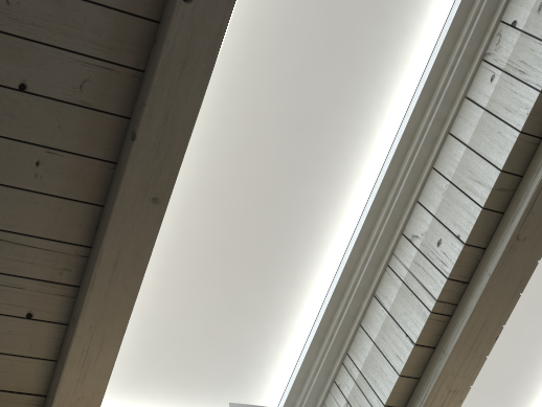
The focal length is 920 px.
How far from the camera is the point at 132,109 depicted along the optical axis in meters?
1.17

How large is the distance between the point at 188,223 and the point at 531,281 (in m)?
0.73

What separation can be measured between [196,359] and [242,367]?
96 mm

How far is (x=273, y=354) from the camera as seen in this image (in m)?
1.72

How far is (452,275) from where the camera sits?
1448 mm

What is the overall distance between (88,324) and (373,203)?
575mm

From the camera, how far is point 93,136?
117cm

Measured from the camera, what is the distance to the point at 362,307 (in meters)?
1.64

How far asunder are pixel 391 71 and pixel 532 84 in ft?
0.85

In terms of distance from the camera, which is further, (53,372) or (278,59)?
(278,59)

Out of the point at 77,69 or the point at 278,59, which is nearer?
the point at 77,69

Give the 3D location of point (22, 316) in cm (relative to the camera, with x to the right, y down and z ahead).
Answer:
(-34, 15, 124)

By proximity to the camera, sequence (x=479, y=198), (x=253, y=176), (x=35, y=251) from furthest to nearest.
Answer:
1. (x=253, y=176)
2. (x=479, y=198)
3. (x=35, y=251)

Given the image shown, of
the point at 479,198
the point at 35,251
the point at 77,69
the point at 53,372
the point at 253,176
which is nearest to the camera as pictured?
the point at 77,69

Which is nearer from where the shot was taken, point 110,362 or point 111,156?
point 111,156

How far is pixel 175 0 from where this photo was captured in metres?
1.10

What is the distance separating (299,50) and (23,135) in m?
0.52

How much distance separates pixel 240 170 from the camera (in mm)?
1543

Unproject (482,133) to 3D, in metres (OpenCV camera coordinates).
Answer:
(0.32, -0.10, 1.45)

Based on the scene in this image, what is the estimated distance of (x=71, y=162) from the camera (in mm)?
1172

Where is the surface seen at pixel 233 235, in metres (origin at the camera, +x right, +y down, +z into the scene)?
(-0.06, 0.06, 1.59)

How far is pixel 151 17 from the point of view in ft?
3.72

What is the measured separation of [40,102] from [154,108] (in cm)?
14
